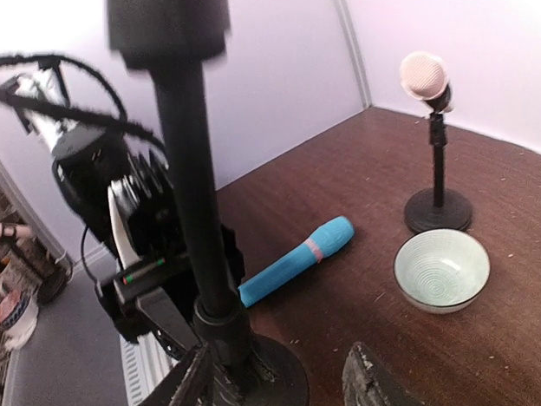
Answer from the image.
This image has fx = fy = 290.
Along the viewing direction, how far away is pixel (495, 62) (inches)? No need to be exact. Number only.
17
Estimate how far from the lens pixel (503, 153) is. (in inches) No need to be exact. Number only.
18
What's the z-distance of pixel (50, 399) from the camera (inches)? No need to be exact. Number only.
13
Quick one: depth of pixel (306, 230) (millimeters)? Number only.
498
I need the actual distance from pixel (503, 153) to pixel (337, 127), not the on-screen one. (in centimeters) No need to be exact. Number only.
45
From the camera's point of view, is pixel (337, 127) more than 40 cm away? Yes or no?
Yes
